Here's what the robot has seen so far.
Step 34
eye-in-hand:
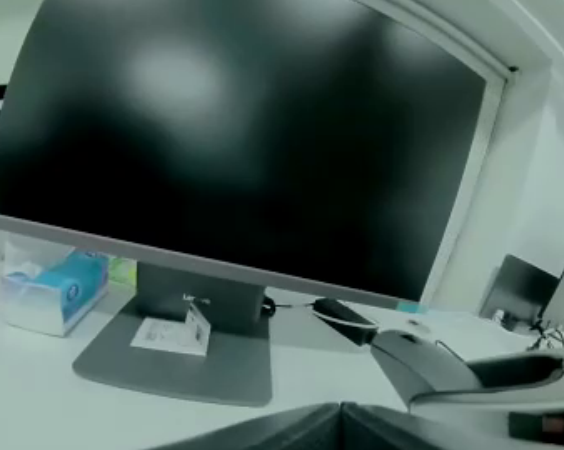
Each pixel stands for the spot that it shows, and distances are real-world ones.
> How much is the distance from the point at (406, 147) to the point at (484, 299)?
Close to 0.726 m.
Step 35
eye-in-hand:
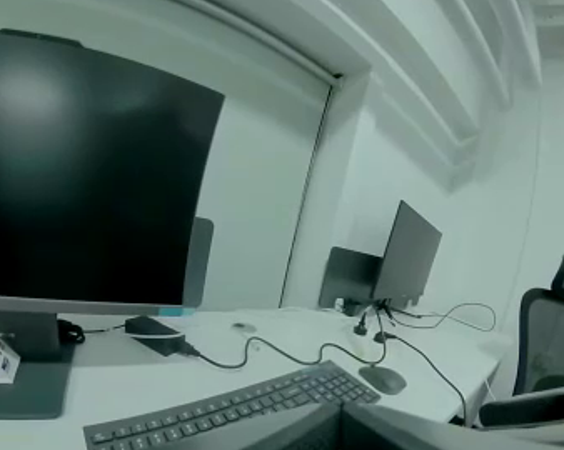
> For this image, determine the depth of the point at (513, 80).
1.286 m or so.
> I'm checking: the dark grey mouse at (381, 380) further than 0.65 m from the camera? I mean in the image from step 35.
no
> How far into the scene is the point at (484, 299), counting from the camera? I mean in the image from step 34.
0.634 m.
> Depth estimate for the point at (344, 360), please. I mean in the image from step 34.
The camera is 0.323 m from the point at (344, 360).
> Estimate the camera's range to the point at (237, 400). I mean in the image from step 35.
Roughly 0.286 m.
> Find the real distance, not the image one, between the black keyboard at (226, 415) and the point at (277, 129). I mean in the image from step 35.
Close to 0.992 m.
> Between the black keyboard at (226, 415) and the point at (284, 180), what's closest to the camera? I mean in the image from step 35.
The black keyboard at (226, 415), it seems.
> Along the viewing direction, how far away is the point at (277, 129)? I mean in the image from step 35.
Depth: 1.032 m.
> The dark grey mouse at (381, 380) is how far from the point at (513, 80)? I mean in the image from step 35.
The distance is about 2.169 m.
